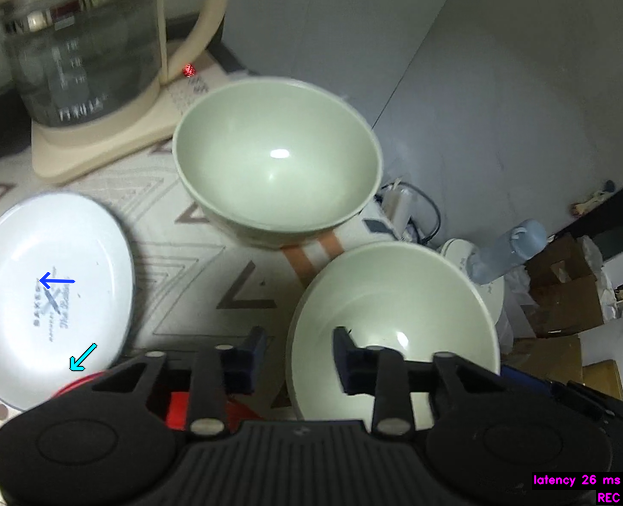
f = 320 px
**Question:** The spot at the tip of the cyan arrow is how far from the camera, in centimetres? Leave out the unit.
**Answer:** 16.0

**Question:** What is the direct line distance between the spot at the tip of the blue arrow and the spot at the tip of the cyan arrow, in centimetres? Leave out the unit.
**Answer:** 7.3

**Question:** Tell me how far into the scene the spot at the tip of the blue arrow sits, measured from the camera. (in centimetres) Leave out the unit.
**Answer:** 17.5

